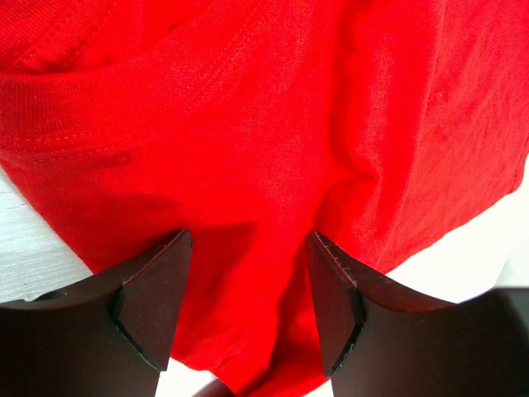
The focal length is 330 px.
How deep is the red t-shirt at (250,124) relative to the fingertips, in the gripper's pointing direction?
~3.3 centimeters
Verify: TCP axis passes within 2 centimeters of the red t-shirt.
no
